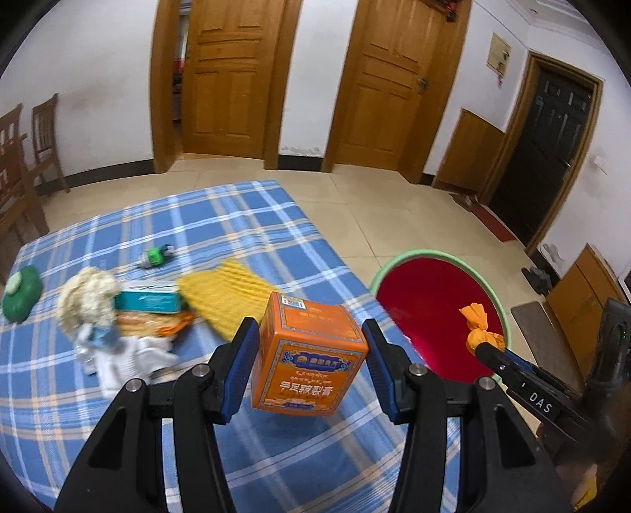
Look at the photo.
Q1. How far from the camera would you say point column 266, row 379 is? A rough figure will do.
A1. 0.1 meters

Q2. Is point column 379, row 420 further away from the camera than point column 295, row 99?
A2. no

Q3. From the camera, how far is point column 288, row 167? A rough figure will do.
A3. 1.8 meters

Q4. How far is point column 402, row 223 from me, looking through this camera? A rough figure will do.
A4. 1.5 meters

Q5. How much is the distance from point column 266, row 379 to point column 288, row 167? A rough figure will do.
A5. 1.9 meters

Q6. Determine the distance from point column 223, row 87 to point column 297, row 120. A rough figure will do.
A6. 0.7 meters

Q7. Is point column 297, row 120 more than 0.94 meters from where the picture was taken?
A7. yes

